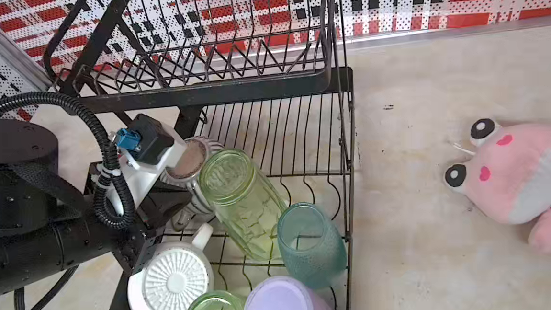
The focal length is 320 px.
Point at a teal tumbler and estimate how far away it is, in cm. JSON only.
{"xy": [311, 246], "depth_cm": 32.1}
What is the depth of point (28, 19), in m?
0.708
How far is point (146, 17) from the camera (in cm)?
68.6
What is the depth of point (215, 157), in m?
0.347
